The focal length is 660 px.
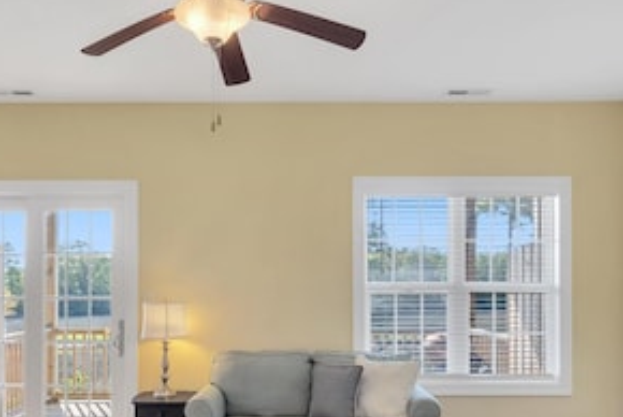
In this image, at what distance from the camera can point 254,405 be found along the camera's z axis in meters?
4.26

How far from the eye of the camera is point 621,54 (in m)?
4.06

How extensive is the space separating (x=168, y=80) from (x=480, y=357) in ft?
9.81

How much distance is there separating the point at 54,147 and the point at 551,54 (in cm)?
343

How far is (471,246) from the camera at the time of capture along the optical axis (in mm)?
5050

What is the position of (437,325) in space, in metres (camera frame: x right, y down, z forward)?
(0.94, 0.89, 4.98)

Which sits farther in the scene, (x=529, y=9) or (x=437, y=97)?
(x=437, y=97)

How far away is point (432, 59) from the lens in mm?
4057

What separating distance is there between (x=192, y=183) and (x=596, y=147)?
2993 mm

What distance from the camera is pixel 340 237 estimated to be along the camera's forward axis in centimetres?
492

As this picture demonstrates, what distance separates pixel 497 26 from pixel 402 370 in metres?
2.10

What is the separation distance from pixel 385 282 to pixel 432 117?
1.27 m

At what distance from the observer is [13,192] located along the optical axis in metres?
4.84

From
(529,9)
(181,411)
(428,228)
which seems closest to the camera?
(529,9)

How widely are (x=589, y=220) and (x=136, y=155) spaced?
3.38 metres

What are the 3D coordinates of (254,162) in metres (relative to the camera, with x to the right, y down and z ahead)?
(-0.43, -0.33, 4.95)

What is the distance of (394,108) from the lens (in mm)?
5045

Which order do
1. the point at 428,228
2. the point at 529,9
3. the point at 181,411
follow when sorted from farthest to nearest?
the point at 428,228 → the point at 181,411 → the point at 529,9

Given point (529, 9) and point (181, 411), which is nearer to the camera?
point (529, 9)

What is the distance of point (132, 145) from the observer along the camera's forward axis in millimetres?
4913

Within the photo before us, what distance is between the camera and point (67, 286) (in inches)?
191

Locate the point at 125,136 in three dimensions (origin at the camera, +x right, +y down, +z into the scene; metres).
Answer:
(-1.38, -0.52, 4.92)

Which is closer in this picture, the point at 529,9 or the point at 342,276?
the point at 529,9
